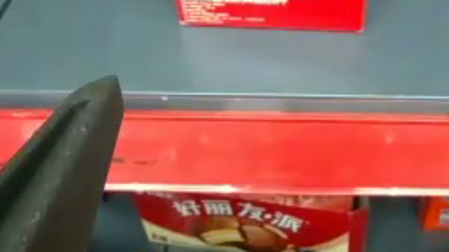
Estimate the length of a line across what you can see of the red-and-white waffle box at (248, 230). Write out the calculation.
Real size ≈ 26.6 cm
Opposite edges: (145, 228), (365, 233)
Size in the image = √((365 − 145)² + (233 − 228)²) = 220 px
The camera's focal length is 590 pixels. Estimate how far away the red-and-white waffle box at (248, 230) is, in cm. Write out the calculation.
Distance from the camera = focal length × real size ÷ size in the image = 590 × 26.6 ÷ 220 = 71.3 cm
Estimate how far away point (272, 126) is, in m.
0.299
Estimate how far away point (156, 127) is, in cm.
29.7
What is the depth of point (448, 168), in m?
0.311
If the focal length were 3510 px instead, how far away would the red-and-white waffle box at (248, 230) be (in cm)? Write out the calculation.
Distance from the camera = focal length × real size ÷ size in the image = 3510 × 26.6 ÷ 220 = 424.4 cm
